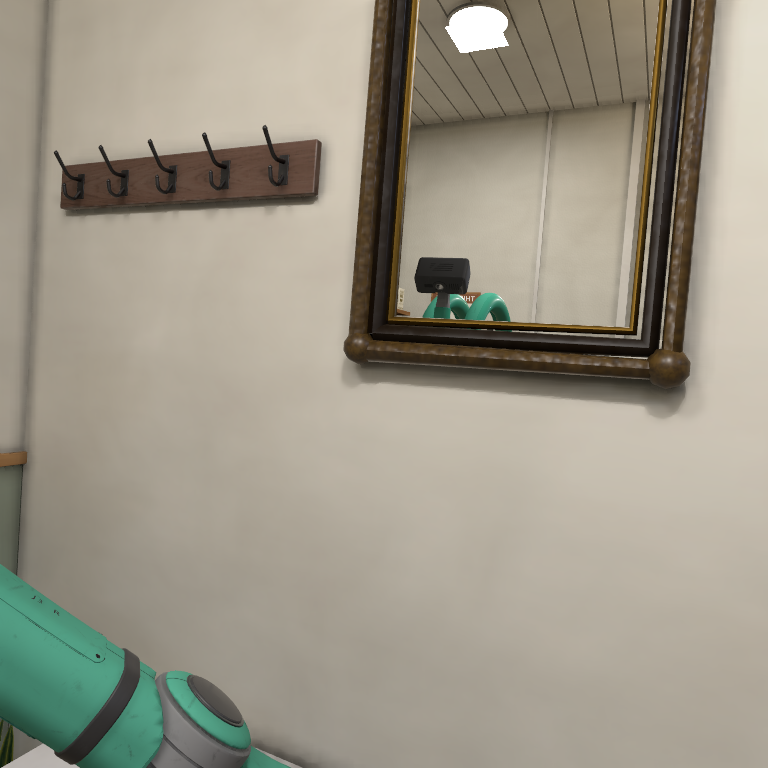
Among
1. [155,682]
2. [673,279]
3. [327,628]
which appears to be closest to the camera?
[155,682]

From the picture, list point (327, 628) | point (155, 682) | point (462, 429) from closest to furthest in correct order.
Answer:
point (155, 682)
point (462, 429)
point (327, 628)

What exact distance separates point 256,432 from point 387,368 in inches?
12.27

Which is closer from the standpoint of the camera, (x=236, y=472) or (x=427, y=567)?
(x=427, y=567)

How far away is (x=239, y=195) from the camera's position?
117.1 centimetres

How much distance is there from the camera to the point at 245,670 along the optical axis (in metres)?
1.190

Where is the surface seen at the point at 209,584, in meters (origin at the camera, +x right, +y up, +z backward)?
(-0.361, -0.415, -1.229)

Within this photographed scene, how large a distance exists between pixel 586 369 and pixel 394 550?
457 mm

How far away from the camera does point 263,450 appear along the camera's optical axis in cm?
117.1

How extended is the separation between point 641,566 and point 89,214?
4.434 ft

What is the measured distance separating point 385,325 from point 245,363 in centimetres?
32.7

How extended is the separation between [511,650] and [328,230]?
2.608 ft

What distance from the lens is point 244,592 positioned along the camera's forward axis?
1.191m

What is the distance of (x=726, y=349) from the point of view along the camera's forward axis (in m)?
0.834

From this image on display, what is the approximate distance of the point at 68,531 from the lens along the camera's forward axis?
1412 millimetres

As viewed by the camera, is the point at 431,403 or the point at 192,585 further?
the point at 192,585

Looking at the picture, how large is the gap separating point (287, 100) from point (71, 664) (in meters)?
1.029

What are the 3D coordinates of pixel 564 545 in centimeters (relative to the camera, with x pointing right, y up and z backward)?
(28.1, -25.2, -92.7)

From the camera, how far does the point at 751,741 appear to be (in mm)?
821

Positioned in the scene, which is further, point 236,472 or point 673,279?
point 236,472

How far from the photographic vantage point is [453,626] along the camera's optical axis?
3.295ft

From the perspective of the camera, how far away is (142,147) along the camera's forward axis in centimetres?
130.9

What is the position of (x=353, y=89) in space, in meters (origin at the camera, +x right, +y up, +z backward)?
(-0.056, 0.538, -1.085)
